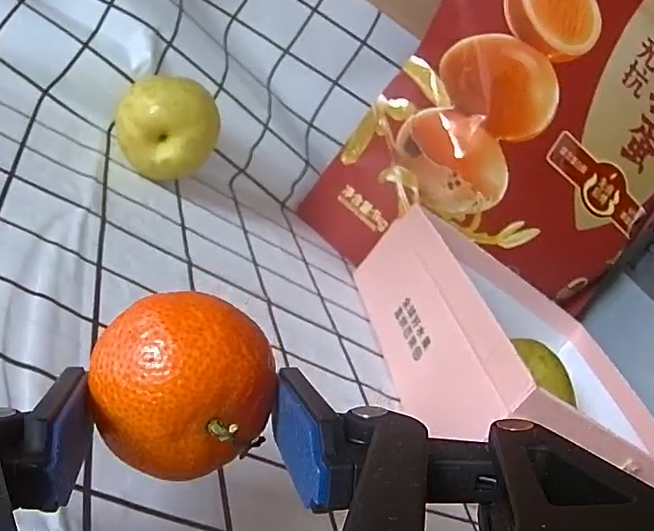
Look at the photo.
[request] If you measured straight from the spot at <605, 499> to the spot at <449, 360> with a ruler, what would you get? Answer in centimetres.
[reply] About 25 cm
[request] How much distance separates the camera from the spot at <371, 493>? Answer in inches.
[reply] About 3 in
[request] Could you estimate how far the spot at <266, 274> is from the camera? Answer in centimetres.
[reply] About 37 cm
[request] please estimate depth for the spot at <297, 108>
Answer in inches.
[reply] About 20 in
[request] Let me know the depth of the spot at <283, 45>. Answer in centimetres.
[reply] About 48 cm
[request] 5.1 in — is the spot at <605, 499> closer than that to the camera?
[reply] Yes
